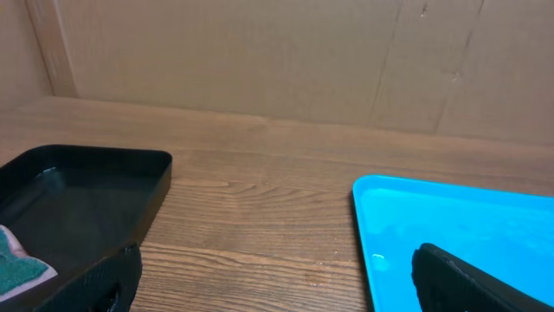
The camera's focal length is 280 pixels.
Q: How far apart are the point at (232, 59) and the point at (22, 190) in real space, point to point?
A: ~40.8cm
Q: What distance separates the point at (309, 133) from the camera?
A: ~57.0cm
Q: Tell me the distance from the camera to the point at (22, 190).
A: ~34.5cm
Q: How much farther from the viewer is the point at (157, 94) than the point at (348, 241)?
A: ~31.4cm
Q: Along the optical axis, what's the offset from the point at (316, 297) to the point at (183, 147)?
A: ~22.3cm
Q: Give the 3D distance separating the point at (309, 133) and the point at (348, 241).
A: ~28.6cm
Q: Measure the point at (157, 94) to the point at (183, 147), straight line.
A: ~23.0cm
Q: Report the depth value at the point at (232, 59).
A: ~58.5cm
